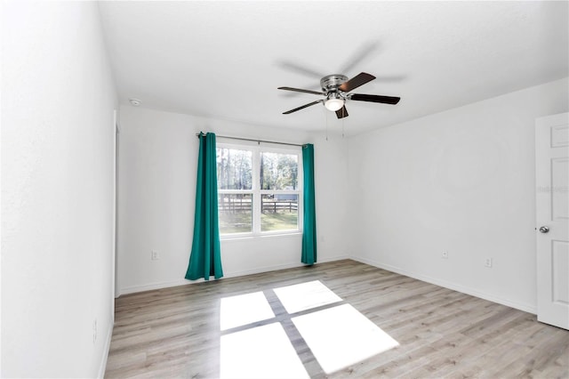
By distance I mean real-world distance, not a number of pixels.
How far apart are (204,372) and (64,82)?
208cm

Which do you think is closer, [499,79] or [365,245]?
[499,79]

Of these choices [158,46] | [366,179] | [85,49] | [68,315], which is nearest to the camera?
[68,315]

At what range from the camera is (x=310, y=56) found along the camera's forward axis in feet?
7.53

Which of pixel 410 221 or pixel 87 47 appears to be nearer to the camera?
pixel 87 47

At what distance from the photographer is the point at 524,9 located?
1.76 metres

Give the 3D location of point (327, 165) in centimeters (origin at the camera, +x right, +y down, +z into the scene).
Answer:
(87, -48, 531)

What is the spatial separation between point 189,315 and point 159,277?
1115mm

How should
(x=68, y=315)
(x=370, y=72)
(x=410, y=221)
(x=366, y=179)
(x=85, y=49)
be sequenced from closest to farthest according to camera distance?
(x=68, y=315)
(x=85, y=49)
(x=370, y=72)
(x=410, y=221)
(x=366, y=179)

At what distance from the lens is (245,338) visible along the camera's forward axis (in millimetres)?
2479

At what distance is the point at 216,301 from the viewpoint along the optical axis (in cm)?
332

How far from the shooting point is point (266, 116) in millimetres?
4008

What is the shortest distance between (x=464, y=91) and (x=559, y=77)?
0.85m

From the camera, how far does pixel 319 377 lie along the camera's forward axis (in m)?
1.95

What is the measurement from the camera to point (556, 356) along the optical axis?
2188 mm

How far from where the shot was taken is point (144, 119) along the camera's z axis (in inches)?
146

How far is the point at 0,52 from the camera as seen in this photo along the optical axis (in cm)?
53

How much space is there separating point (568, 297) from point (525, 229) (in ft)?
2.45

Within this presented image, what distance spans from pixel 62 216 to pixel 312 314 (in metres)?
2.63

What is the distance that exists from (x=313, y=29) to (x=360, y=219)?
4026 millimetres

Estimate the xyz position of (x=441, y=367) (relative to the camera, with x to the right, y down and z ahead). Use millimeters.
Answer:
(1220, 1386, 2047)

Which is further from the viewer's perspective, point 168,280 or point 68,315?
point 168,280

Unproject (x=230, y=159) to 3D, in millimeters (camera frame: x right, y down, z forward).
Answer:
(-899, -498, 4402)
